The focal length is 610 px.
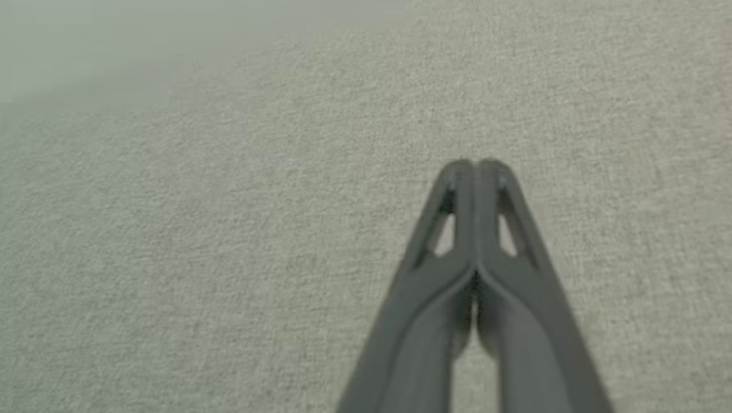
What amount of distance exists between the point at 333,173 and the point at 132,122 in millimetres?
178

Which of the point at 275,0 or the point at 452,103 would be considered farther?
the point at 275,0

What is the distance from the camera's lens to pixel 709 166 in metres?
0.185

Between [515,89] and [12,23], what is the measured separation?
788mm

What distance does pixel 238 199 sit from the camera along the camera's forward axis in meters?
0.275

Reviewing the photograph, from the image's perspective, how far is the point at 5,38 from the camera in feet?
2.785

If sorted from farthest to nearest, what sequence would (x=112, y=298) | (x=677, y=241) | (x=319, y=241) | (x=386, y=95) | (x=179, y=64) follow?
(x=179, y=64), (x=386, y=95), (x=112, y=298), (x=319, y=241), (x=677, y=241)

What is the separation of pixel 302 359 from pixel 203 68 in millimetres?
273

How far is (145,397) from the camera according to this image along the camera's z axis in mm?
218

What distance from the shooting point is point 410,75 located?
11.72 inches

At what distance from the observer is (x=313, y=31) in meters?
0.401

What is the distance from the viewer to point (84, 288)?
0.900 feet

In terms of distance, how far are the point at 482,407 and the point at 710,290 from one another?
0.072 m

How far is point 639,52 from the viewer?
0.791 feet

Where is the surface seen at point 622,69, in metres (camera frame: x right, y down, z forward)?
(0.107, -0.058, 0.236)

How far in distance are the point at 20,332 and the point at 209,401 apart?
110 millimetres

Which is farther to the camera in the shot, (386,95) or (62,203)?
(62,203)

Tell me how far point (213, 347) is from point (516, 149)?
128 mm

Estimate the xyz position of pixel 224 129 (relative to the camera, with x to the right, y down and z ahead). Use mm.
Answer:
(-73, -41, 328)

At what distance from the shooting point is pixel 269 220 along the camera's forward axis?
0.256 metres

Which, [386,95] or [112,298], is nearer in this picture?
[112,298]

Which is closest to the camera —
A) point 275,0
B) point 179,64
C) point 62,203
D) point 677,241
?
point 677,241

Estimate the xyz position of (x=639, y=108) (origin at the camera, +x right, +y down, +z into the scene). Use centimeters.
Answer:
(10.5, -3.8, 21.6)
